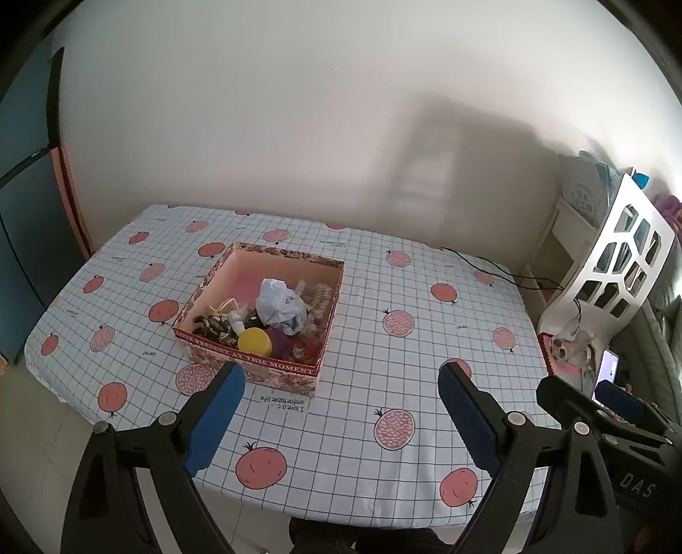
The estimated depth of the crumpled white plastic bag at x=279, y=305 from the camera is 42 centimeters.
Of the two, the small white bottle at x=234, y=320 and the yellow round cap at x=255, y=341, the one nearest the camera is the yellow round cap.
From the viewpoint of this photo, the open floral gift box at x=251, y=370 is 35 centimeters away.
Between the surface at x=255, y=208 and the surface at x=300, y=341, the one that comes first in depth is the surface at x=300, y=341.
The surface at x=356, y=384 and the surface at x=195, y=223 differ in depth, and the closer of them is the surface at x=356, y=384.
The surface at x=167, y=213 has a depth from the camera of 72 centimeters.
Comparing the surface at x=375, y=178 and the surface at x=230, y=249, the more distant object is the surface at x=375, y=178.
